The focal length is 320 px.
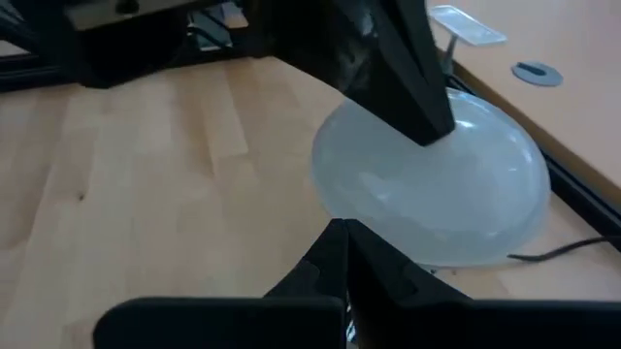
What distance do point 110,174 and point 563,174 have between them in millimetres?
482

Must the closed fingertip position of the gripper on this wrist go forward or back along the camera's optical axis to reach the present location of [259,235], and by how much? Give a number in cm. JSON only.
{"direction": "forward", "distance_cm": 18.4}

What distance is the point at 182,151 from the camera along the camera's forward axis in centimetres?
36.4

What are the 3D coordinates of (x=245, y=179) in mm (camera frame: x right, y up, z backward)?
(-73, -4, -338)

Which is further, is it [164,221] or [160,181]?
[160,181]

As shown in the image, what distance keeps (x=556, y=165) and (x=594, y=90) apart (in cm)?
23.3

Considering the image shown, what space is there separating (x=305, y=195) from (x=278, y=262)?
0.08m

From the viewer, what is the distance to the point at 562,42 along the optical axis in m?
0.58

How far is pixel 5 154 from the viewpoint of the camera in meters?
0.35

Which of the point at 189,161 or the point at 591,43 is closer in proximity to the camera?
the point at 189,161

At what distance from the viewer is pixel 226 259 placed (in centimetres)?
27.6

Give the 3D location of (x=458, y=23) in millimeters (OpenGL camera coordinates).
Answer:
(283, 298, -615)

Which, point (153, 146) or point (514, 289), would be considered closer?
point (514, 289)

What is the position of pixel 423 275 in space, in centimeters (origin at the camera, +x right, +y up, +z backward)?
(2.3, -2.1, -6.7)

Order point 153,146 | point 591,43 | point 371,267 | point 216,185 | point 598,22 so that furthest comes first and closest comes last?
point 598,22 > point 591,43 > point 153,146 > point 216,185 > point 371,267

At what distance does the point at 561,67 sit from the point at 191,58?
0.59m

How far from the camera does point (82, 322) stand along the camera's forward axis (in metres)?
0.24

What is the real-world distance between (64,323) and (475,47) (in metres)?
0.67

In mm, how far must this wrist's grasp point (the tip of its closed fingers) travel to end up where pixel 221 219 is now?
220

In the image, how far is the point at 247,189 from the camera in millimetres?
329

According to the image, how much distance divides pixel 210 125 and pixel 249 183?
113 millimetres

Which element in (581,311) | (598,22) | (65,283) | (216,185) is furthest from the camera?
(598,22)

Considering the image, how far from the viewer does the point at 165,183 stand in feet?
1.09

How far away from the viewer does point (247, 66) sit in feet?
1.62

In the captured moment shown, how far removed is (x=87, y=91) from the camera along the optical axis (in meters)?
0.44

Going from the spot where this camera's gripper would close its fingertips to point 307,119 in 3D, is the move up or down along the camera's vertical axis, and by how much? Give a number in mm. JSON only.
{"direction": "up", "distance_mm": 91}

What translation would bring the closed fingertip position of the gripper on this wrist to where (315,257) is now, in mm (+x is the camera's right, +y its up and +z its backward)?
(-10, -1, 34)
